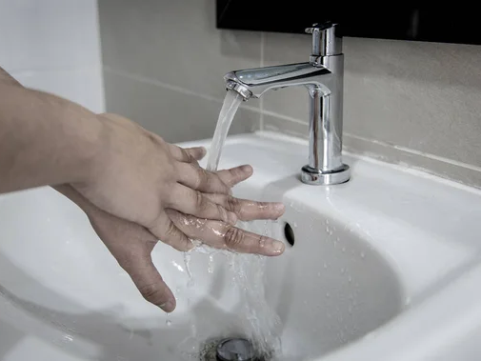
Q: How far off is the faucet lever from whoever took this picture? I need it in centimetres.
A: The camera is 94.3 cm from the faucet lever.
Q: Please tell me the depth of the spot at (251, 299) as seen from the camera. I need it in centimetres.
A: Maybe 101.9 cm.
Q: What's the depth to the spot at (348, 303)? I need it in centimetres.
A: 90.4 cm, roughly.
Q: How far off is the faucet lever near (325, 39) from the spot at (348, 303)? I need it in centimetres.
A: Roughly 28.0 cm in a straight line.
Q: How much distance separates the camera from the spot at (312, 260)? I need it in centimetres.
A: Approximately 96.0 cm.
